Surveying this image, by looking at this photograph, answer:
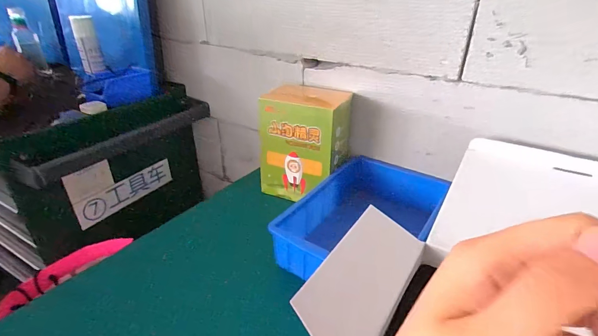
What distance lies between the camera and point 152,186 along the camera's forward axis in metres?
0.926

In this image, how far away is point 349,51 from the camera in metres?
0.633

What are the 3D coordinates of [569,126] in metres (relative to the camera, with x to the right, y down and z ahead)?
(0.384, -0.060, 0.474)

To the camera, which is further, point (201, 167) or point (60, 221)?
point (201, 167)

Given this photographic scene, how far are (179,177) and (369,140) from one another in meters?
0.628

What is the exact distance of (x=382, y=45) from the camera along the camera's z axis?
1.937ft

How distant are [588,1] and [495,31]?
102 millimetres

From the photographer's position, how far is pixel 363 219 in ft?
1.302

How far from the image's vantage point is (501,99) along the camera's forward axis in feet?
1.680

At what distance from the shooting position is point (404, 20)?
55.2cm

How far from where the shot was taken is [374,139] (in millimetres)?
667

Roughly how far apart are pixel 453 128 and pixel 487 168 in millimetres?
104

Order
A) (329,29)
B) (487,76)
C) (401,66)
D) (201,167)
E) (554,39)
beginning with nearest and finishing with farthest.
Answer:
(554,39)
(487,76)
(401,66)
(329,29)
(201,167)

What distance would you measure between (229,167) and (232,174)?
0.026 metres

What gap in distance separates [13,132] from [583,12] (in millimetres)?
1061

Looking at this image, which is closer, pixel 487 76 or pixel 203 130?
pixel 487 76

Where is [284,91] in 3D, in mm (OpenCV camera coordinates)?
(-32, -168, 727)

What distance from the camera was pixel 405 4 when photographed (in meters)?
0.540

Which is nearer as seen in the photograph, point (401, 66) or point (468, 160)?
point (468, 160)

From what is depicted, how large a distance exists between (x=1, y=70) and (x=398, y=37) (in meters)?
0.910

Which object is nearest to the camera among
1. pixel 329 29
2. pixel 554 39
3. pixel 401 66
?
pixel 554 39

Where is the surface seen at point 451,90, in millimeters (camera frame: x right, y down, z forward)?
(250, -127, 545)

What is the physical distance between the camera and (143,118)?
89.7 cm
